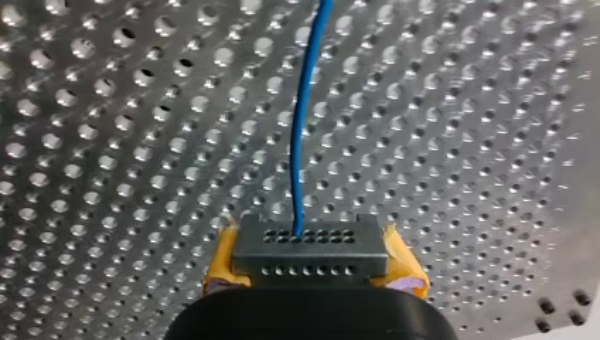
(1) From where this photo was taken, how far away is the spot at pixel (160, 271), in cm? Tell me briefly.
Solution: The spot at pixel (160, 271) sits about 29.1 centimetres away.
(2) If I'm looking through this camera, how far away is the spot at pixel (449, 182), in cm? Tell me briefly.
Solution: It's about 26.8 centimetres away.
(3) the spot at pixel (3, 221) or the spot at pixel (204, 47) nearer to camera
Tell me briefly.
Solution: The spot at pixel (204, 47) is closest.
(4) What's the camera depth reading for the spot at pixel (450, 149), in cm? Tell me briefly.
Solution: I'd estimate 25.2 centimetres.
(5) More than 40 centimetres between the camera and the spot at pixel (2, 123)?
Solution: No
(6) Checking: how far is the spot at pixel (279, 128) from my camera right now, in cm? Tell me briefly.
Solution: Its depth is about 23.1 centimetres.
